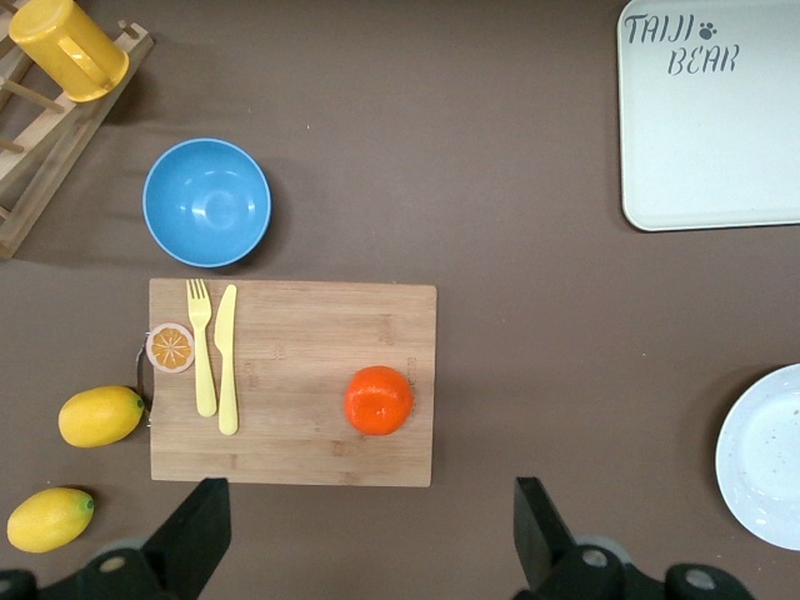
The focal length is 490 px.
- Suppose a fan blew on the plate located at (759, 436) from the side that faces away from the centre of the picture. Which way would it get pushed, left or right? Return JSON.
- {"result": "left"}
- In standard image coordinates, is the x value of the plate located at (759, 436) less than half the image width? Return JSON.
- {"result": "no"}
